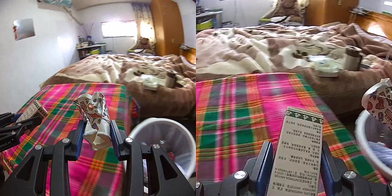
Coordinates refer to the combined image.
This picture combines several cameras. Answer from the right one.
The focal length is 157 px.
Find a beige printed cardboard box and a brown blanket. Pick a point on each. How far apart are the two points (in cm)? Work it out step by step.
Beige printed cardboard box: at (297, 155), depth ≈ 9.6 cm
Brown blanket: at (259, 54), depth ≈ 74.2 cm
Gap in the image plane ≈ 34.3 cm
Depth gap = 74.2 − 9.6 = 64.6 cm
Distance = √(gap in the image plane² + depth gap²) = √(34.3² + 64.6²) = 73.1 cm
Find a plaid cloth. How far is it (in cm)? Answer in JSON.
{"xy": [196, 129], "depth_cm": 27.7}
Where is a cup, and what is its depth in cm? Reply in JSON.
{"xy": [389, 102], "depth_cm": 14.6}
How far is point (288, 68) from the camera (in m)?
0.68
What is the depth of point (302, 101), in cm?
38.9
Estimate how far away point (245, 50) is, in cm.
80.0
